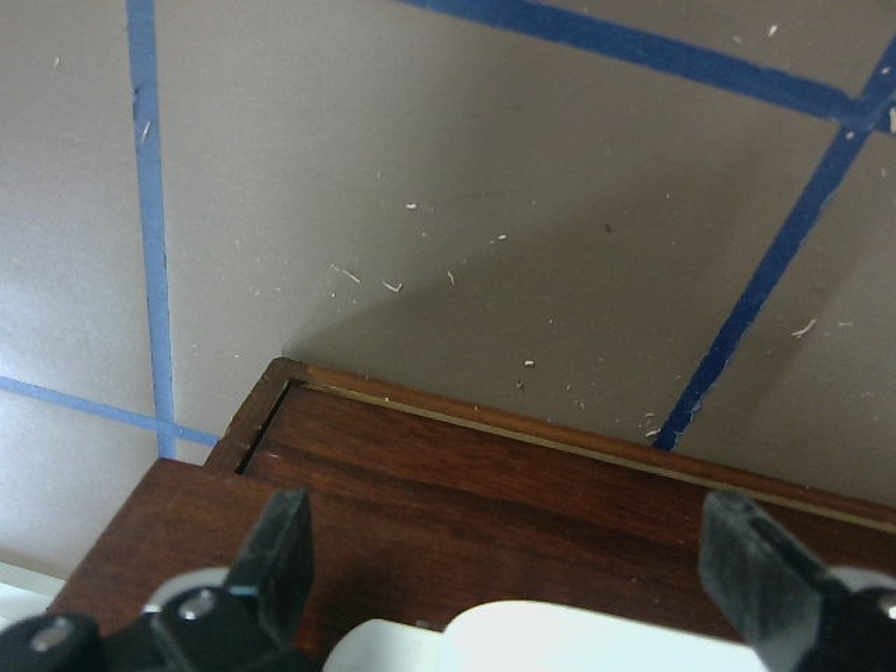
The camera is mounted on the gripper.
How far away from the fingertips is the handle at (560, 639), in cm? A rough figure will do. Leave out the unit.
6
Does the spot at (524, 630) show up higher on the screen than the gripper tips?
no
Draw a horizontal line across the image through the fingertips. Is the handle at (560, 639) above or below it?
below
